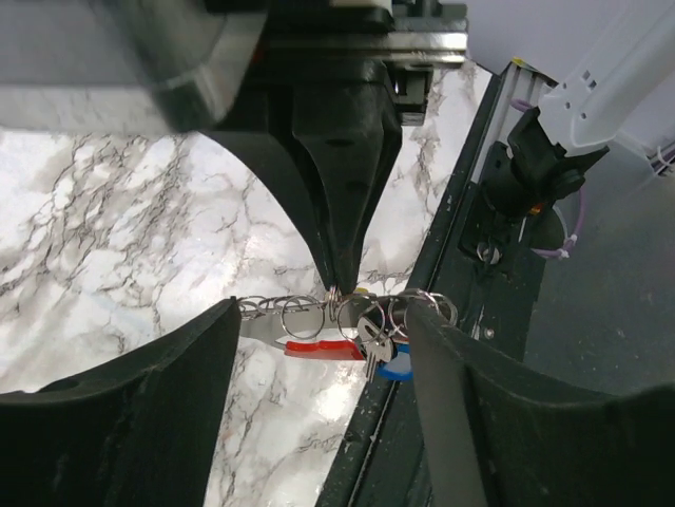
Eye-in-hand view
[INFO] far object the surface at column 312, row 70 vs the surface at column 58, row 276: The surface at column 58, row 276.
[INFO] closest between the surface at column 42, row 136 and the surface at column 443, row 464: The surface at column 443, row 464.
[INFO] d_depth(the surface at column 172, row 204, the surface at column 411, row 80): 26.6 cm.
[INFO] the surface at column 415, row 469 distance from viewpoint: 37.0 cm.
